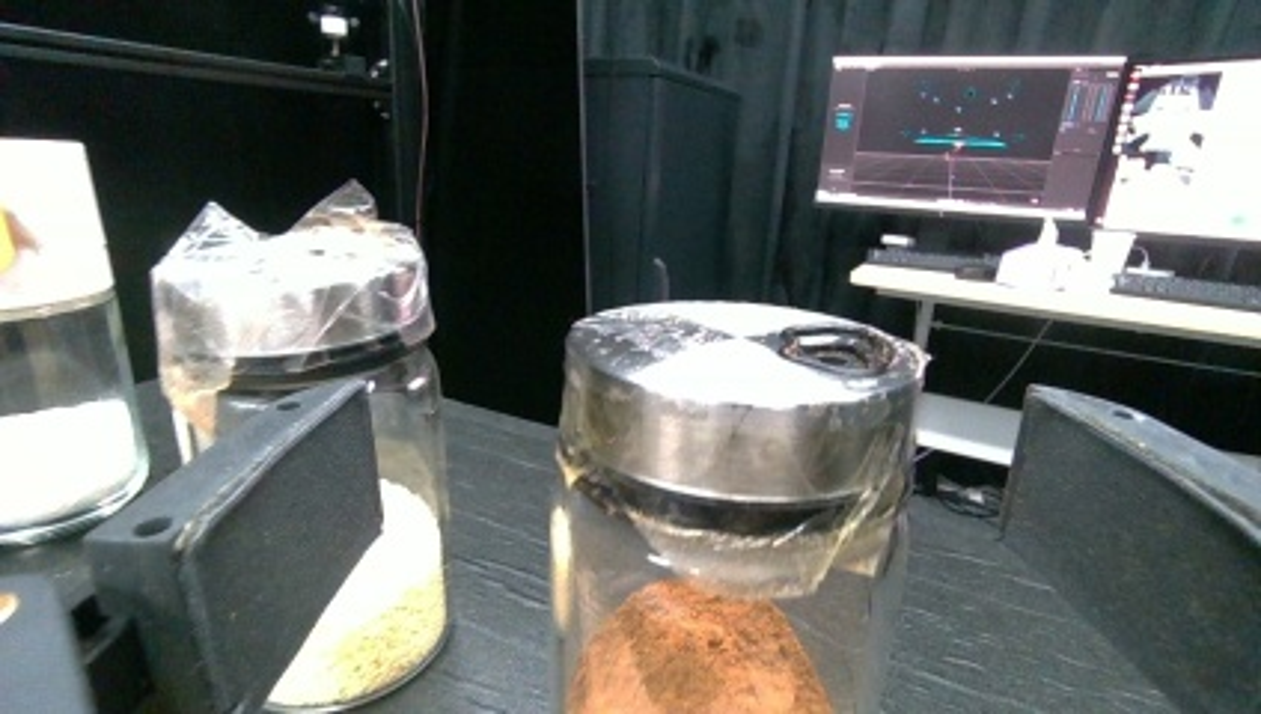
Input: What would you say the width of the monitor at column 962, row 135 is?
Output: 34.3 cm
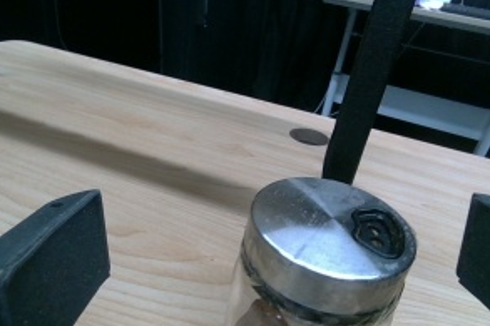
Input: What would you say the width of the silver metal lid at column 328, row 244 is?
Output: 4.9 cm
